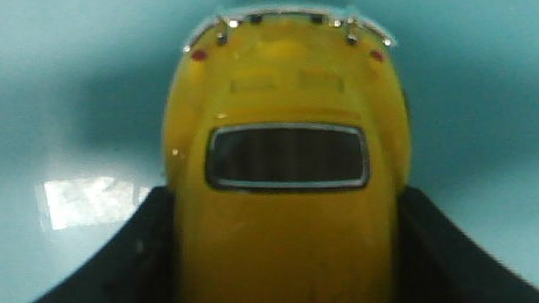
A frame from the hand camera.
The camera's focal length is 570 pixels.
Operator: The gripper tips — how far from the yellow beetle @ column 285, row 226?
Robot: 29mm.
